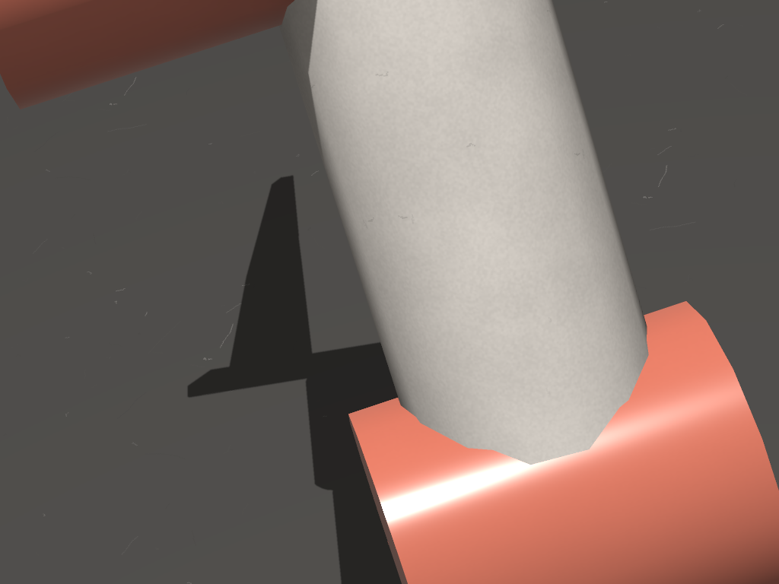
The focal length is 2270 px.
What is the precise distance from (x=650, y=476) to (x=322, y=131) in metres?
0.093

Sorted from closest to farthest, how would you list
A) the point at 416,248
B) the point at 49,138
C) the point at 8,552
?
1. the point at 416,248
2. the point at 8,552
3. the point at 49,138

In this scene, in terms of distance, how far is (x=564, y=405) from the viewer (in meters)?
0.444

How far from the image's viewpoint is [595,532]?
44.3 centimetres

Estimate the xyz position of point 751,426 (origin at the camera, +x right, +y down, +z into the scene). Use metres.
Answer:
(0.071, 0.027, 0.446)

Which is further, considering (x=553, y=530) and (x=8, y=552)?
(x=8, y=552)

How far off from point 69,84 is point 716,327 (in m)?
0.399

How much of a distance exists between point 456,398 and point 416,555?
32mm

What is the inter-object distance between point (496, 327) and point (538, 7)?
0.062 metres

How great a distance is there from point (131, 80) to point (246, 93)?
2.26 inches

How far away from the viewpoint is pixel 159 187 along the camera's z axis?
91.7 centimetres

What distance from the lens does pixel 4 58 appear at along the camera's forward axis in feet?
1.383

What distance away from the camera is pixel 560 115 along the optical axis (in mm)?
440

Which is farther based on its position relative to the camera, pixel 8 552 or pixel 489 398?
pixel 8 552

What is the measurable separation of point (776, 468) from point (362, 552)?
13.9 centimetres

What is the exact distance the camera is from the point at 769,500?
0.445 m

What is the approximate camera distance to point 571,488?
44.4cm

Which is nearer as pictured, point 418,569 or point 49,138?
point 418,569

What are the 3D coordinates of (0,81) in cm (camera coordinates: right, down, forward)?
(-17.1, -9.3, 99.7)

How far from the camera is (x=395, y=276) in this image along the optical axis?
445 millimetres

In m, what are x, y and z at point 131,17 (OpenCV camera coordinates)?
(-0.048, -0.051, 0.423)

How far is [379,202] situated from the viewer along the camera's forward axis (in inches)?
17.31

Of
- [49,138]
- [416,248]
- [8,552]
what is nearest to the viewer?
[416,248]
